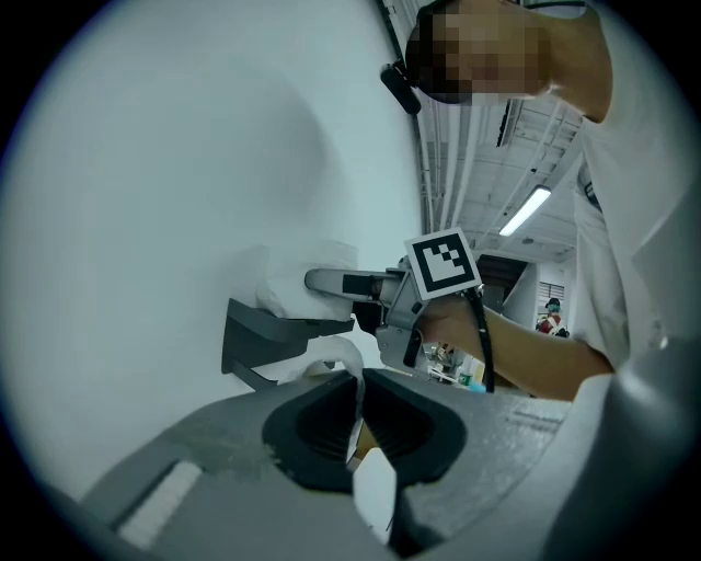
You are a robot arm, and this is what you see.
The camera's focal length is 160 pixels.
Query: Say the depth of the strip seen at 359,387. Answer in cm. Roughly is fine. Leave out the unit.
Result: 9
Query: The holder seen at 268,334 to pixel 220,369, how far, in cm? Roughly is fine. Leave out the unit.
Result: 12
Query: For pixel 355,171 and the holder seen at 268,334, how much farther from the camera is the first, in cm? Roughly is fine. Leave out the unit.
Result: 25
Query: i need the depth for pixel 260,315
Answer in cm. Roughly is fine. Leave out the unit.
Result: 13
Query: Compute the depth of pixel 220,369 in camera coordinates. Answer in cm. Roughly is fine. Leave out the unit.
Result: 16
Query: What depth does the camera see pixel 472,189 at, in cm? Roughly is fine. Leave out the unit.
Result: 182
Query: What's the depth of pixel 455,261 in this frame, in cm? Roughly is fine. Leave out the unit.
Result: 14
